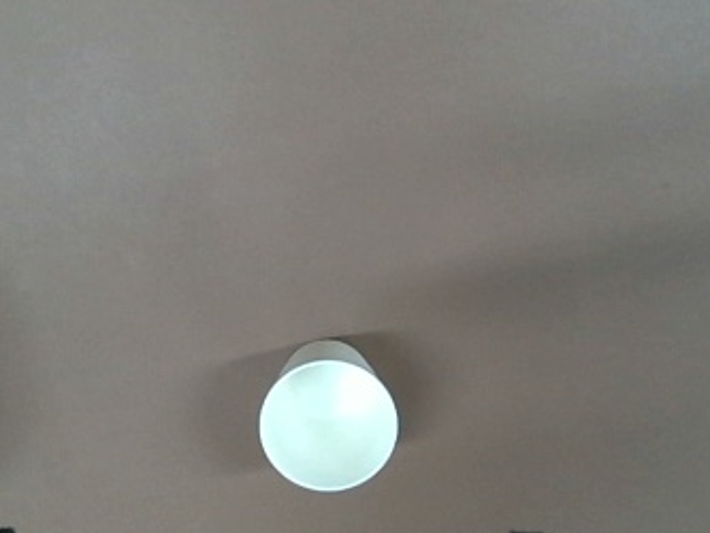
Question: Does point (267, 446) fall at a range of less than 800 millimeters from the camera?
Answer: Yes

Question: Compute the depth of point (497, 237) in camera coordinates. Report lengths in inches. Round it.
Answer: 21 inches

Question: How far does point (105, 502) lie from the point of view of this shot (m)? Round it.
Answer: 0.55 meters

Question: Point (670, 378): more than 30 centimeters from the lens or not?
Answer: Yes

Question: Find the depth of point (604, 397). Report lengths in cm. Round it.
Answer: 55 centimeters

